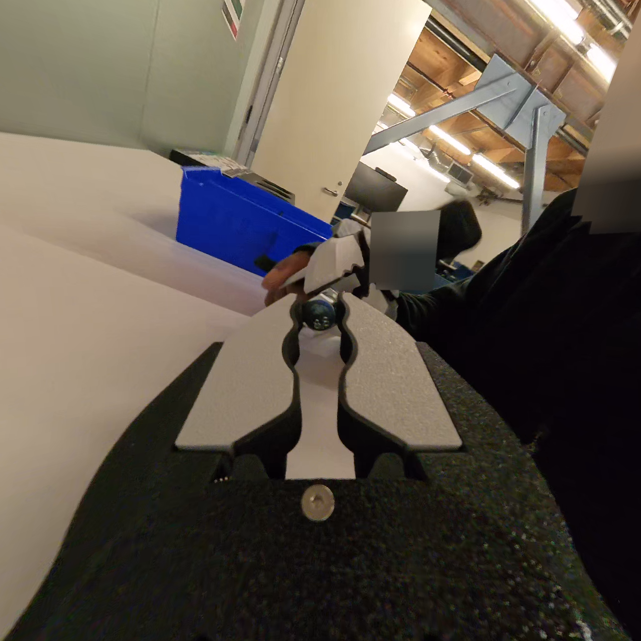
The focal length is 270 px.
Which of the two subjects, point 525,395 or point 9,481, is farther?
point 525,395

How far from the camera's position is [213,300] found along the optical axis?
0.313 metres

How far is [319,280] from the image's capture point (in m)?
0.152

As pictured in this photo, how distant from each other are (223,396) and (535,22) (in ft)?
14.095

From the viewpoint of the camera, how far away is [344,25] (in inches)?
83.74

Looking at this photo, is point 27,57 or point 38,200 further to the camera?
point 27,57

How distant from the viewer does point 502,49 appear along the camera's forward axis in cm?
264.1

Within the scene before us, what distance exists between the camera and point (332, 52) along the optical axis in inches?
86.53

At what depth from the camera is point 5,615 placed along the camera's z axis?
0.090m

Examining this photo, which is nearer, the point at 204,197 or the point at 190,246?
the point at 204,197

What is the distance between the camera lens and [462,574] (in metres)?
0.042

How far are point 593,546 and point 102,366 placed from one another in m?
0.383

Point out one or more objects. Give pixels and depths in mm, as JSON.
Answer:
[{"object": "bolt", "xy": [319, 317], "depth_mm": 125}, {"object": "blue bin", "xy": [239, 225], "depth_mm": 389}, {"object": "black sleeve", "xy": [520, 329], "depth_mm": 301}]

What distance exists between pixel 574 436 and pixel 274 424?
0.289 metres

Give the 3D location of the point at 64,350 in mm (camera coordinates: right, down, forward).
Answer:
(-169, 20, 178)

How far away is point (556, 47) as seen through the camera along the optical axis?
262.4 cm

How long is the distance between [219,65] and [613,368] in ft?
5.415

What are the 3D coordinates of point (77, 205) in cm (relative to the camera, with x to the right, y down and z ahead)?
(-31.9, -15.1, 35.3)
